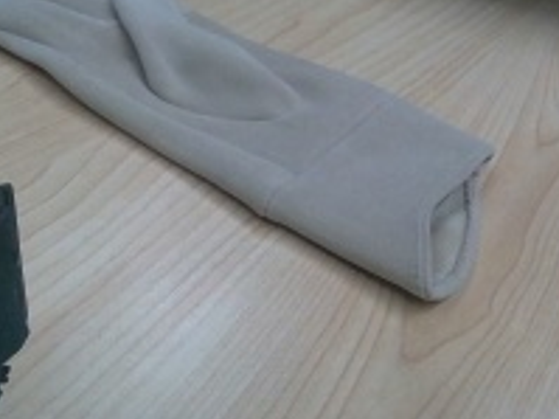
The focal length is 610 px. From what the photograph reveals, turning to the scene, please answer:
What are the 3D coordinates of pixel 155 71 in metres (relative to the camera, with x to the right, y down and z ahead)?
(-0.050, -0.056, 0.243)

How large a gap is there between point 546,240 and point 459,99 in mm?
84

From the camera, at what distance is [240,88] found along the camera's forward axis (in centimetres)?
24.2

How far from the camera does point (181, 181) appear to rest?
0.21 metres

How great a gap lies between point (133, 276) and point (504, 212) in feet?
0.42

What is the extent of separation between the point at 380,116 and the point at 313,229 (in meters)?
0.07

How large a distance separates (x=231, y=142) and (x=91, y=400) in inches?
4.32

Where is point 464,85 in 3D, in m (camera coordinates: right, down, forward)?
(0.083, -0.056, 0.278)

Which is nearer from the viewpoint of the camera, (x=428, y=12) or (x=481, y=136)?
(x=481, y=136)

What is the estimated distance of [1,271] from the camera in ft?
0.27

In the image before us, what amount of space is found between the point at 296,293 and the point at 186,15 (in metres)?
0.17

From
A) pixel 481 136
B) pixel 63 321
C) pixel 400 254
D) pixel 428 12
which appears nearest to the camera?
pixel 63 321

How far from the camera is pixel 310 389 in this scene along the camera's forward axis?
0.15 meters

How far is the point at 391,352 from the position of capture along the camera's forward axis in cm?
16.7

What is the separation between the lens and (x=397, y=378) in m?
0.16

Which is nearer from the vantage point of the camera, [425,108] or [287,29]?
[425,108]

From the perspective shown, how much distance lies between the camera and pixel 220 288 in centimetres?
17.5

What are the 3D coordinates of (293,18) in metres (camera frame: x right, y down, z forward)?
(0.007, -0.097, 0.308)

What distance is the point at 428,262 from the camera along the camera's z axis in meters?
0.18

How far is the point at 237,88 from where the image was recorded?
0.794 ft

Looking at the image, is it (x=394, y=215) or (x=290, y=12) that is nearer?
(x=394, y=215)

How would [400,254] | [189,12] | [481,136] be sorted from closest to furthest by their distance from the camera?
[400,254], [481,136], [189,12]

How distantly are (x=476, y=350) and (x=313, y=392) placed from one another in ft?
0.16
